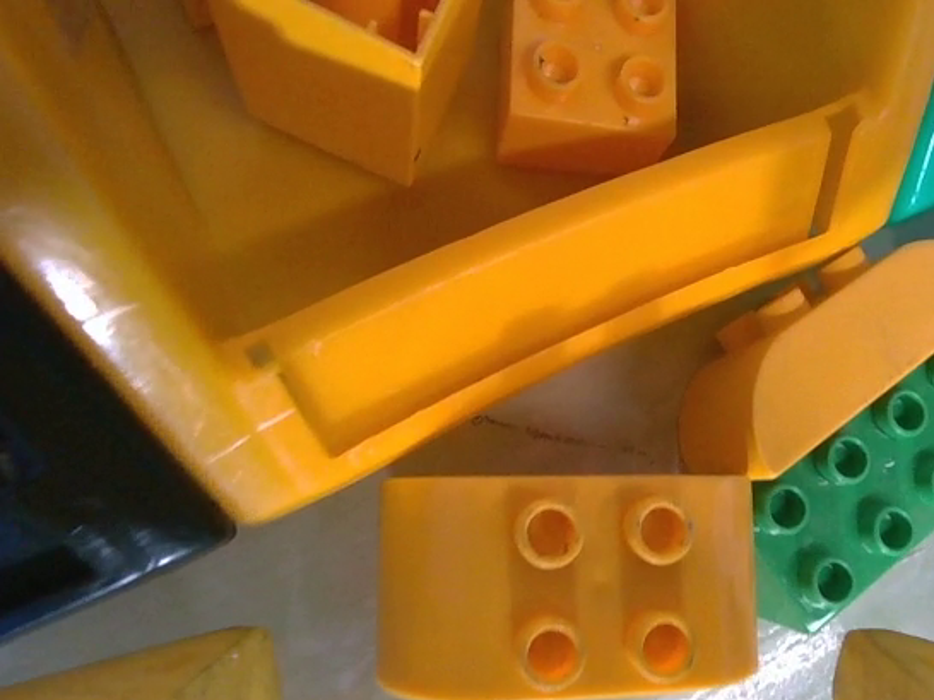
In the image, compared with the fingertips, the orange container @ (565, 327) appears higher.
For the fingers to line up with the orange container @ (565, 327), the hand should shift 0.1cm to the right.
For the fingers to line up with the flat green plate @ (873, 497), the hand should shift 6.0cm to the right.
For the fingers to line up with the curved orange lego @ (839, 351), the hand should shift 4.9cm to the right.
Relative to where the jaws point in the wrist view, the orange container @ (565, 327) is 3.4cm up.
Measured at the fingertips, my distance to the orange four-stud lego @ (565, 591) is 0.5cm.
